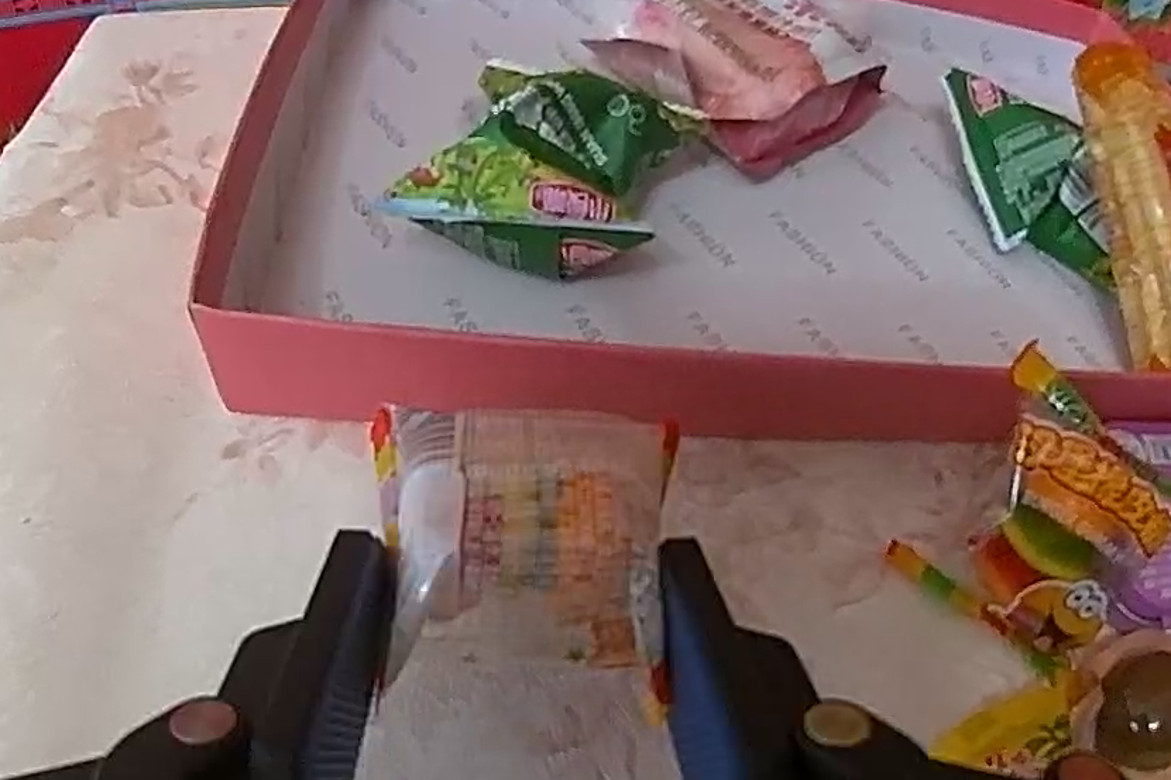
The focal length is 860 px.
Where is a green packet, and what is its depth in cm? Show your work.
Pixel: (532, 191)
Edge pixels: (495, 262), (587, 73)
Span in the image = √((587 - 495)² + (262 - 73)²) = 210 px
Real span ≈ 4.6 cm
Depth = focal length · real span / span in the image = 860 · 4.6 / 210 = 18.8 cm
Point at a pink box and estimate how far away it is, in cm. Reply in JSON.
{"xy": [823, 298], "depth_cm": 19.3}
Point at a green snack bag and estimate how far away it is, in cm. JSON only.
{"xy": [1019, 151], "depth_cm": 19.5}
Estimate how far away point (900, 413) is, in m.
0.16
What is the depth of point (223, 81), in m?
0.24
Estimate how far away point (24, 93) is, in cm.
29.2
